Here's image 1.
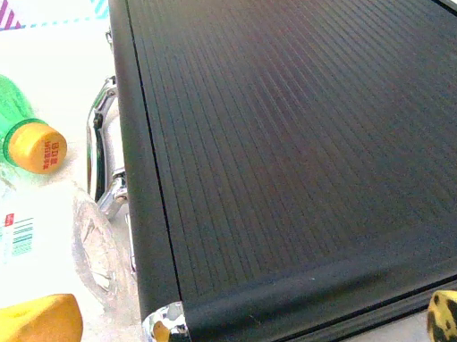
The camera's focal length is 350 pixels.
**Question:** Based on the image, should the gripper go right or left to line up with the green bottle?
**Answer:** Left.

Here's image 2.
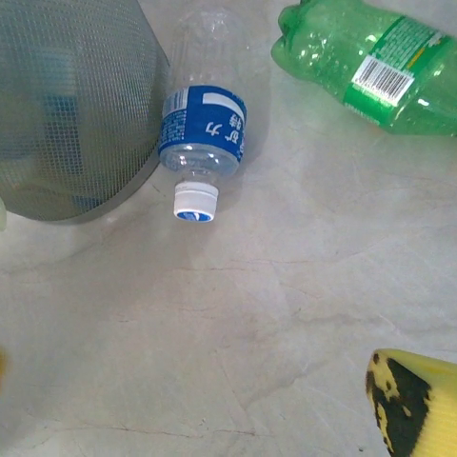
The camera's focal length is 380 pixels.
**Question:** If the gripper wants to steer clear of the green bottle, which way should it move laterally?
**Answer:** Left.

